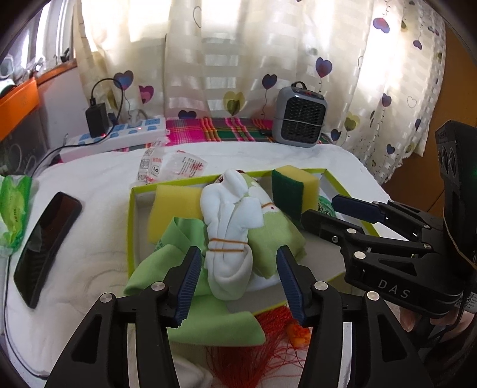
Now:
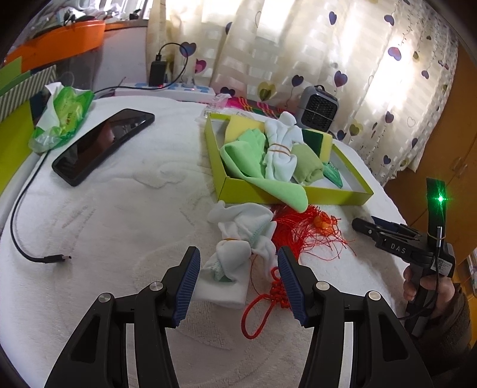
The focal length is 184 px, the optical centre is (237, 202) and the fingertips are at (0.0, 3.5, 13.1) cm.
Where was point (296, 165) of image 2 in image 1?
[254, 263]
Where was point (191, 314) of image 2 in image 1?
out of view
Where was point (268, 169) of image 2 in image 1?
[209, 281]
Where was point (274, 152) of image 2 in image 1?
[215, 253]
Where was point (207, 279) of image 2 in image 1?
out of view
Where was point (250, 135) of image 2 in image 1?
[174, 231]
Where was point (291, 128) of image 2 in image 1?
[239, 204]
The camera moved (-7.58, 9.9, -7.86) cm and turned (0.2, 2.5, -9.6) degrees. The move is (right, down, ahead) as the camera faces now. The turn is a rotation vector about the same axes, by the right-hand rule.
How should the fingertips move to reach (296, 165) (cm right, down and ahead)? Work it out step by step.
Match in image 1: (254, 263)
Lens distortion: small
Without the rotation = (254, 263) rotated by (-0.2, -2.5, 9.6) degrees = (236, 265)
Disparity in y = 265 - 165 = 100 px
Pixels from centre = 265 - 202 = 63 px
Depth = (focal length * move down - pixels from centre * move ahead) / disparity = (184 * 9.9 - 63 * (-7.86)) / 100 = (1821.6 - (-495.18)) / 100 = 2316.78 / 100 = 23.2 cm
Right of the camera ~ 7.8 cm
Down from the camera ~ -4.9 cm
Offset = (right, down, depth) - fingertips = (7.8, -4.9, 23.2) - (0.0, 3.5, 13.1) = (7.8, -8.4, 10.1) cm
If I closed now, would that point be between the fingertips? no
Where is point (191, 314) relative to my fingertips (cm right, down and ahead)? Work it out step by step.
Match in image 1: out of view, so can't triangulate
Estimated depth ~ 11.3 cm
Right of the camera ~ -3.4 cm
Down from the camera ~ 8.1 cm
Offset = (right, down, depth) - fingertips = (-3.4, 8.1, 11.3) - (0.0, 3.5, 13.1) = (-3.4, 4.6, -1.8) cm
If I closed now, would that point be between the fingertips? no
